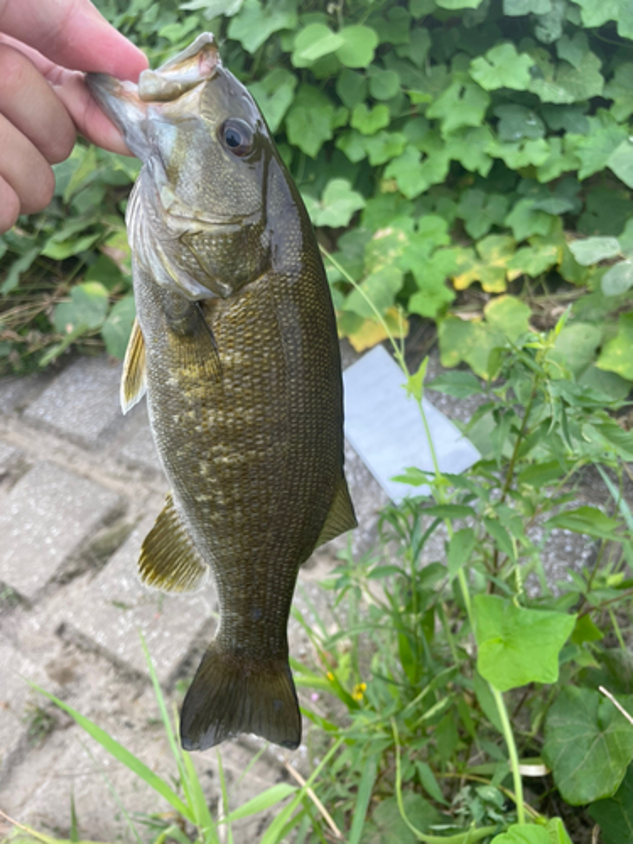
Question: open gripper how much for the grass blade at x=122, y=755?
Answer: approximately 0.4 inches

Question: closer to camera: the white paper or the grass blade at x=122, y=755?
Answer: the grass blade

